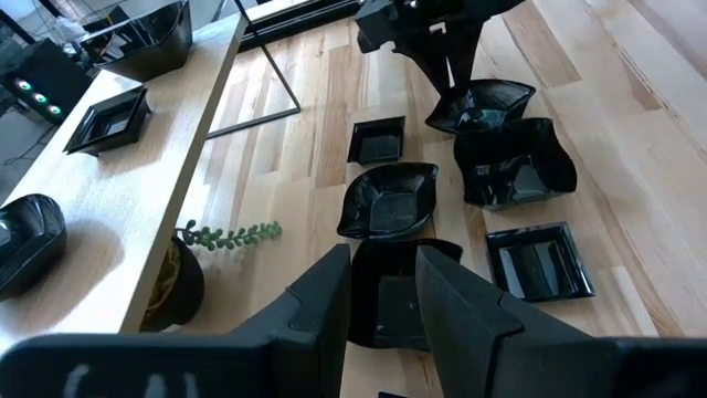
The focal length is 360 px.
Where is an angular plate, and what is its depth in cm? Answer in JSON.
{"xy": [538, 271], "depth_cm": 28.7}
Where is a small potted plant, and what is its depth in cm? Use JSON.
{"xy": [178, 291], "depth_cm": 33.5}
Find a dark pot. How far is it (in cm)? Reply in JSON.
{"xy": [514, 161], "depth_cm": 35.8}
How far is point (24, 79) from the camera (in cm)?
297.3
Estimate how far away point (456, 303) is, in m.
0.07
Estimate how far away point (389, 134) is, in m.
0.44
